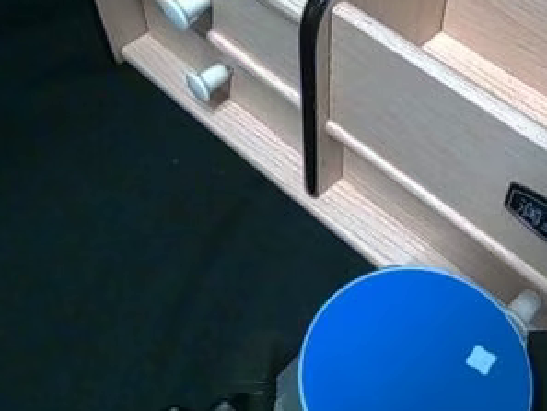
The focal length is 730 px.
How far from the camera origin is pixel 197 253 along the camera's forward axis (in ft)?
0.831

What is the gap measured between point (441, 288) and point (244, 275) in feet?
0.282

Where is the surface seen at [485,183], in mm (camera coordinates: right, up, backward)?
(55, 6, -183)

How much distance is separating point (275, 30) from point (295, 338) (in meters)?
0.096

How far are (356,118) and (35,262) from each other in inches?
4.70

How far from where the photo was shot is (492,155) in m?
0.174

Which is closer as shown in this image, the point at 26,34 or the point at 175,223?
the point at 175,223

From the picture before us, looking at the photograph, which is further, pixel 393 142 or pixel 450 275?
pixel 393 142

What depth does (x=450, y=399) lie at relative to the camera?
0.533 feet

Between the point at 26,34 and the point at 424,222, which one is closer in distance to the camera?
the point at 424,222

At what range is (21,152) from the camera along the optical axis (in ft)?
0.926

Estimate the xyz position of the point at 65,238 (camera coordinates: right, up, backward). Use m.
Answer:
(-0.070, -0.011, -0.260)

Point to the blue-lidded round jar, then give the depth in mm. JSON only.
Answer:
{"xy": [413, 382], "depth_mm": 165}

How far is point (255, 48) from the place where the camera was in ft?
0.770

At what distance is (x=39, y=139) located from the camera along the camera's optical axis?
28.5 cm

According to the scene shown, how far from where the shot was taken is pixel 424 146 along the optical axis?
0.194m

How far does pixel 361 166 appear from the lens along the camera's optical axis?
9.36 inches

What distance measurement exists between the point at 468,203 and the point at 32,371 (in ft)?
0.460
